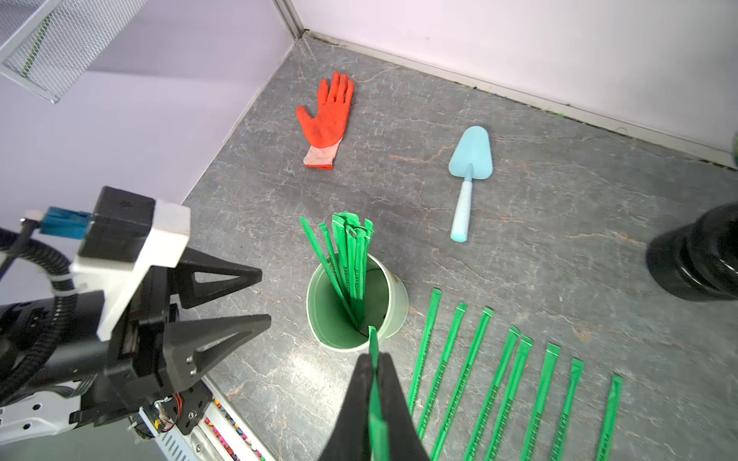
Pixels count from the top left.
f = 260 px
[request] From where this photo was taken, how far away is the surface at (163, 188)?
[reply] Looks like 600 mm.
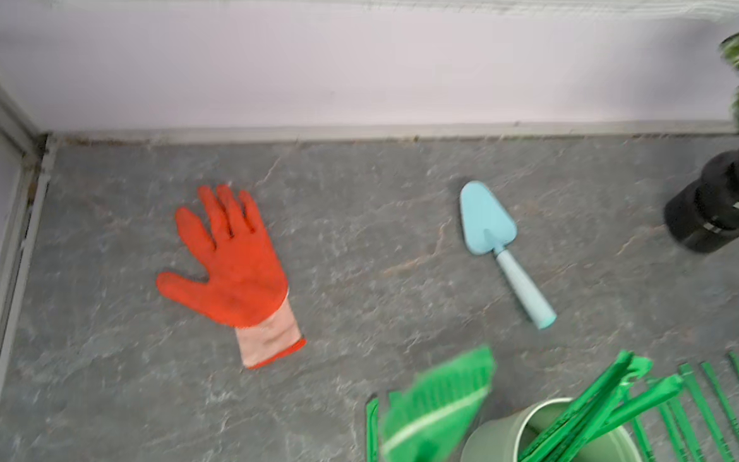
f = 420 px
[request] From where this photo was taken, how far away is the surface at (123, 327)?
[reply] Looks like 484 mm.
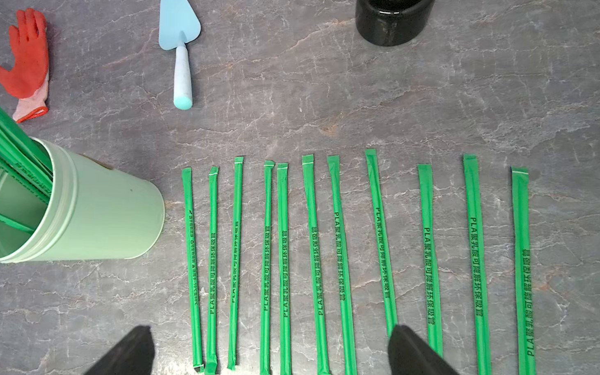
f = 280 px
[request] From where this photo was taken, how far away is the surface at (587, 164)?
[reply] Looks like 312 mm.
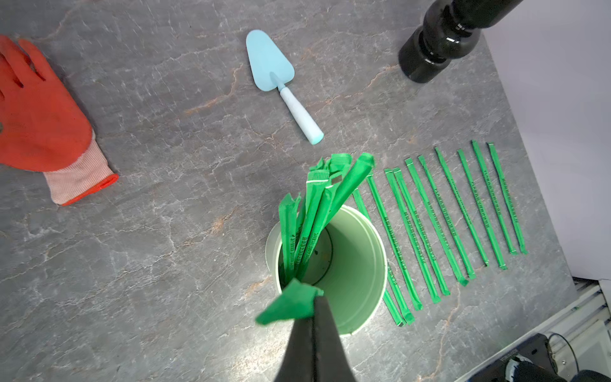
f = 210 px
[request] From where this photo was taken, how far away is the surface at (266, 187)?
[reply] Looks like 340 mm.
